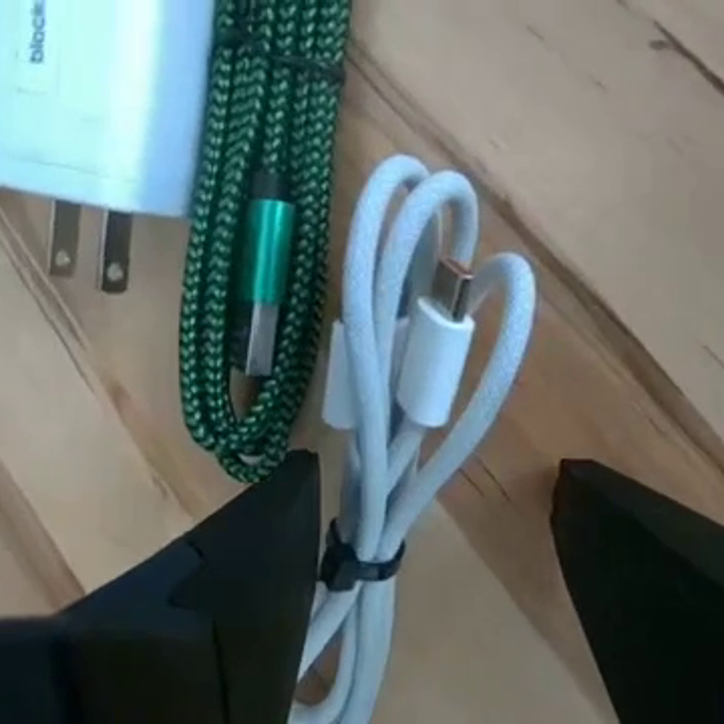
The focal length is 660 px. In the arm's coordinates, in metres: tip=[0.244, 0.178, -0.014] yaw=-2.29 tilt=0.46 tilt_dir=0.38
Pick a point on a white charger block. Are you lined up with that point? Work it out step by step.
White charger block: at (87, 99)
Where the gripper would land: (449, 476)
Offset right in the picture ≈ -0.051 m
Offset up in the picture ≈ 0.061 m
Picture right, in the arm's axes = (cos(yaw), sin(yaw)) = (cos(-2.29), sin(-2.29)) = (-0.659, -0.752)
Picture up, in the arm's axes = (-sin(yaw), cos(yaw)) = (0.752, -0.659)
Move = offset right × picture right + offset up × picture up = -0.051 × (-0.659, -0.752) + 0.061 × (0.752, -0.659) = (0.079, -0.002) m
Target = tip + move = (0.244, 0.178) + (0.079, -0.002) = (0.323, 0.176) m
Length of the move = √(0.079² + (-0.002)²) = 0.079 m
Lined up (within 0.02 m)? 0.079 ≥ 0.02, so no
